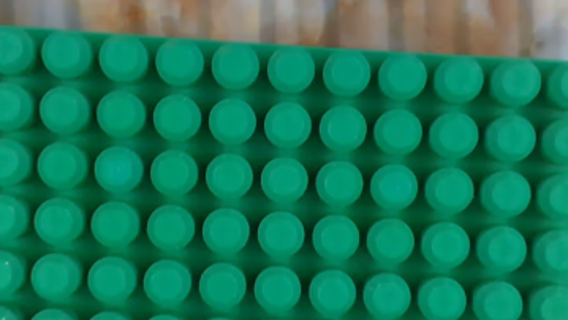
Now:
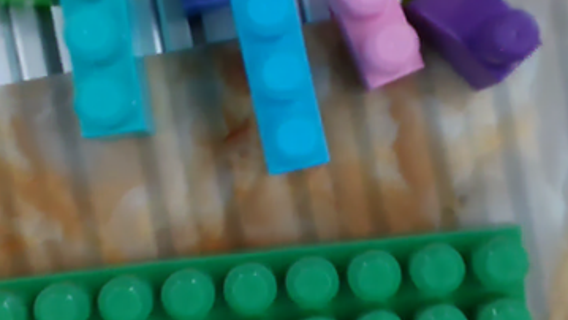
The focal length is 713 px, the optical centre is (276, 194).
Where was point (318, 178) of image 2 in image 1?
[415, 2]
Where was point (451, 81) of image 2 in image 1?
out of view
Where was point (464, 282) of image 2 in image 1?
[538, 98]
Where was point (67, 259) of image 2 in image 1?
[180, 34]
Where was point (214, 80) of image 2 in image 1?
out of view
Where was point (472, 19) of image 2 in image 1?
out of view
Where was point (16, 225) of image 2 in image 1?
out of view
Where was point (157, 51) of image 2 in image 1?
out of view
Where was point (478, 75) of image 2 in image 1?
out of view
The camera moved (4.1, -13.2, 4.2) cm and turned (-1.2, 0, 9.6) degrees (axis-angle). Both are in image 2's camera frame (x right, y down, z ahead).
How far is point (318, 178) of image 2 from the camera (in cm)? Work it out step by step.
Match in image 1: (415, 2)
Lens distortion: small
With the camera's turn undone = (415, 2) rotated by (1.2, 0, -9.6) degrees = (380, -35)
Shift in y = -35 - 178 = -213 px
Pixels from centre = -35 - 194 = -229 px
Depth = (focal length * move down - pixels from centre * move ahead) / shift = (713 * (-13.2) - (-229) * 4.2) / (-213) = (-9411.6 - (-961.8)) / (-213) = -8449.8 / (-213) = 39.7 cm
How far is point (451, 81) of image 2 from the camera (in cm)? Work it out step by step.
Match in image 1: out of view, so can't triangulate
Depth by eye ~ 40.2 cm
